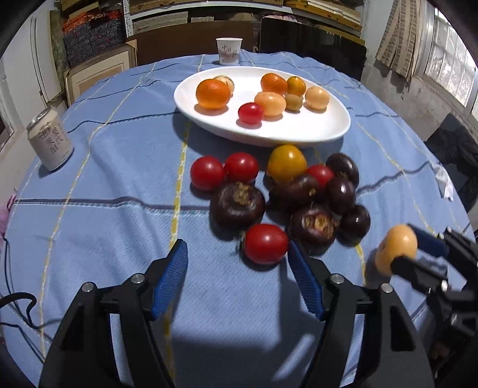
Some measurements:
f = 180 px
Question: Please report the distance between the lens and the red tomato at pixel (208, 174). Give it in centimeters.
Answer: 14.8 cm

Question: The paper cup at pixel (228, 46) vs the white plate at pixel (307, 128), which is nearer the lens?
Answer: The white plate

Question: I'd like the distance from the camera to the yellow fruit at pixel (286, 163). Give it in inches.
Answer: 6.0 in

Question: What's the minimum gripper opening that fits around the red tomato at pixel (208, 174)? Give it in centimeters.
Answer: 2.9 cm

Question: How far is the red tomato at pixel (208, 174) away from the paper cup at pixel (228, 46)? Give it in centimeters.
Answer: 44.5 cm

